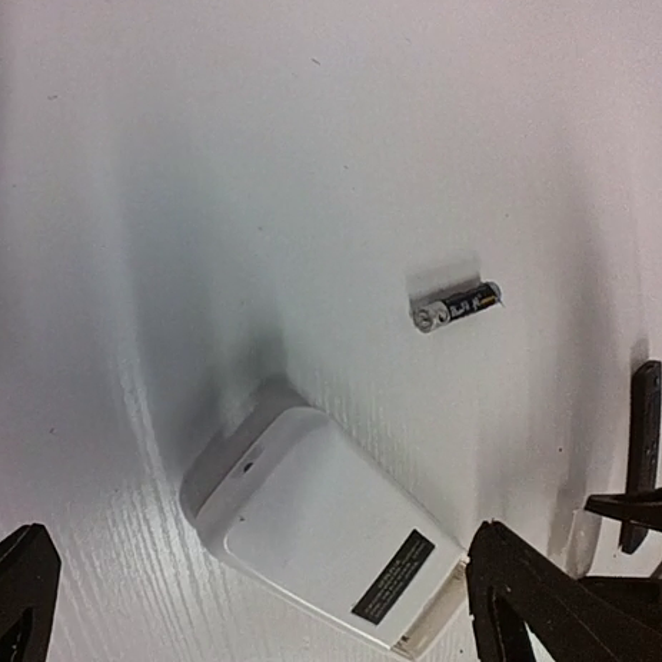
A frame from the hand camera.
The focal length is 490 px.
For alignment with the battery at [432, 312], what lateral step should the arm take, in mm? Right 61 mm.
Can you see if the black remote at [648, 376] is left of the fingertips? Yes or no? No.
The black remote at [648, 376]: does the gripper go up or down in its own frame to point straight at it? Down.
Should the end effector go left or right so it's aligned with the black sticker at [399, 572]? Right.
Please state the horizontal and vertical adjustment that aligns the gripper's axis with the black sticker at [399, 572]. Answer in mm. Right 49 mm, down 62 mm.
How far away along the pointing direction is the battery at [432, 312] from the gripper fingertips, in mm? 89 mm.
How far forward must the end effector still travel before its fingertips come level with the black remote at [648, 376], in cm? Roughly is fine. 15 cm.
